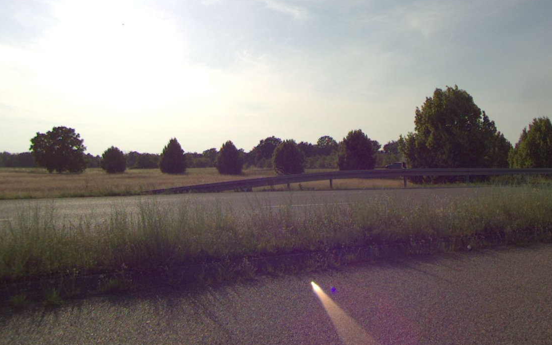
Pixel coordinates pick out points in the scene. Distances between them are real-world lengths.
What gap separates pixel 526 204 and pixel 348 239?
16.7 feet

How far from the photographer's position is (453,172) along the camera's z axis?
27.6 metres

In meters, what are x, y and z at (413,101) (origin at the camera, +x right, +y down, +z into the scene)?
(8.22, -4.07, 29.82)

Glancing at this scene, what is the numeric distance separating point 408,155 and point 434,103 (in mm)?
3278

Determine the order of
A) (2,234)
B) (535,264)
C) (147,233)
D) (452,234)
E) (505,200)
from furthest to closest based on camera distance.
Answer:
(505,200)
(452,234)
(535,264)
(147,233)
(2,234)

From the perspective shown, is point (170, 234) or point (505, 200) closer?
point (170, 234)

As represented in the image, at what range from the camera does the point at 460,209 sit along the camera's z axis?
8.72 m

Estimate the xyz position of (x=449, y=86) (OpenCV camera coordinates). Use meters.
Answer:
(10.02, -4.81, 29.01)

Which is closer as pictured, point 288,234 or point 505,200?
point 288,234

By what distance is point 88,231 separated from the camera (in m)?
6.30

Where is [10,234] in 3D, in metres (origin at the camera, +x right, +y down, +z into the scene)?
(-2.90, 0.65, 5.23)

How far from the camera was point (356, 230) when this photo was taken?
7320 millimetres

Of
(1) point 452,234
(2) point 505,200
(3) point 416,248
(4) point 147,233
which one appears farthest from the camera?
(2) point 505,200

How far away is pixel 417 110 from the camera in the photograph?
97.5ft

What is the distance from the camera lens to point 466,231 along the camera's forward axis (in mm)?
8315

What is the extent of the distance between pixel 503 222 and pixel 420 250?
2435mm

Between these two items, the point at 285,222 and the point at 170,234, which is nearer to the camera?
the point at 170,234

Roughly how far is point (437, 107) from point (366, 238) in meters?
23.2

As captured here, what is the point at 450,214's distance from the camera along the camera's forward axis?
8.91 meters

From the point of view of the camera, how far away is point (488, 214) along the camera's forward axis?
8985mm

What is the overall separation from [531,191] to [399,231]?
4445 millimetres

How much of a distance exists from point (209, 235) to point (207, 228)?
0.94ft

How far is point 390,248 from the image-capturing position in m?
7.08
